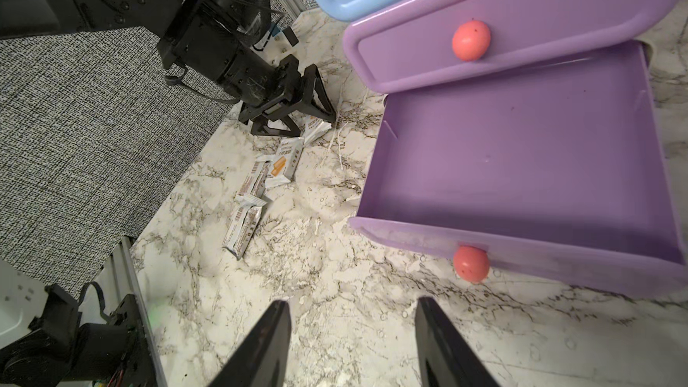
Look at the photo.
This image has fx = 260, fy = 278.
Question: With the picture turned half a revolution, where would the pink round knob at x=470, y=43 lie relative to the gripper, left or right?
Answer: left

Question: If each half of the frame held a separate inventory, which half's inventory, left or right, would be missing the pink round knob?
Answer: left

